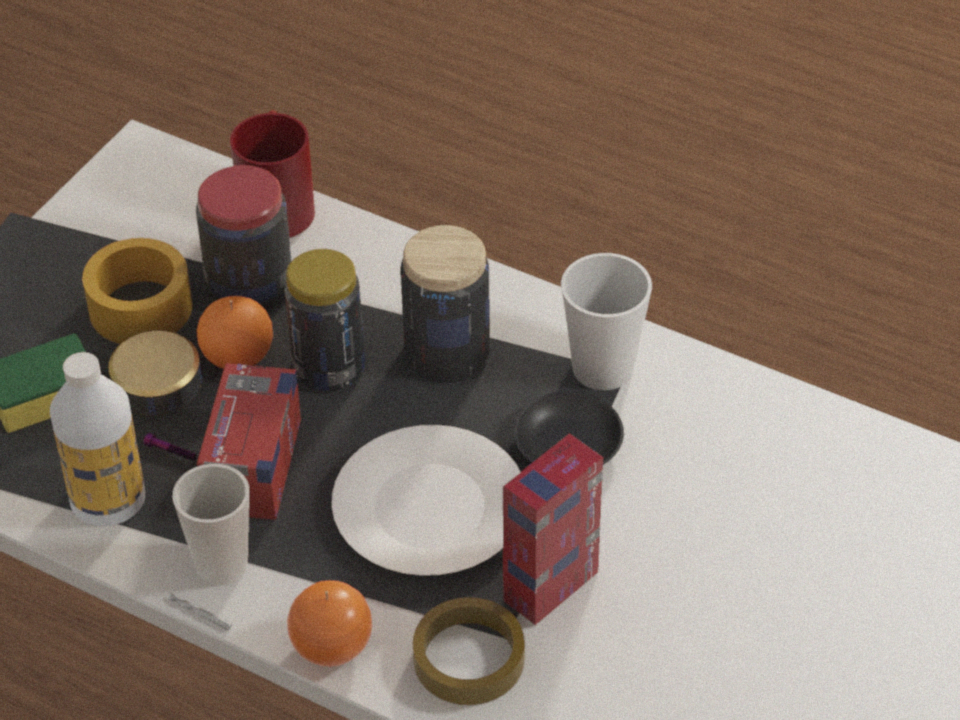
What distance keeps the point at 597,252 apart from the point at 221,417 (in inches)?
58.99

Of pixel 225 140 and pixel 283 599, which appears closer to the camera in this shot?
pixel 283 599

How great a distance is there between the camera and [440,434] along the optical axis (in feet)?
6.956

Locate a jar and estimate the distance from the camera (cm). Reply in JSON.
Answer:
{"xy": [445, 302], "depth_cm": 210.1}

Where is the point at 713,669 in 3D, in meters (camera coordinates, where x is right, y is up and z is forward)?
(0.199, -0.264, 1.952)

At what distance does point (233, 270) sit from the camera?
2199mm

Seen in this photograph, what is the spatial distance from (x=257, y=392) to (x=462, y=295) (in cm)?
20.7

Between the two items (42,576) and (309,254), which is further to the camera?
(42,576)

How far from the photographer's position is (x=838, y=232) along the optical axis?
3.510 meters

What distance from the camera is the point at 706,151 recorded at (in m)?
3.641

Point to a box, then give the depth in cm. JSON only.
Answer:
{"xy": [551, 528], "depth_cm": 190.8}

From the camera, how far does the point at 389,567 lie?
201.2cm

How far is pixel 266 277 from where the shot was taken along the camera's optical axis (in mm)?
2214

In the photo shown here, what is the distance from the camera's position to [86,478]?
2.020 metres

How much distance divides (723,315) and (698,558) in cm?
138.8

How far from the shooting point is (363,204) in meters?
3.566

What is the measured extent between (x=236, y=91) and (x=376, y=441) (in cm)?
174.8

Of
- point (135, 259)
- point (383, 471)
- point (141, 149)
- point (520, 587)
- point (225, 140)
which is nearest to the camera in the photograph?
point (520, 587)

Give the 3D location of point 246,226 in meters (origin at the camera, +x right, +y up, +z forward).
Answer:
(-0.220, 0.126, 2.162)
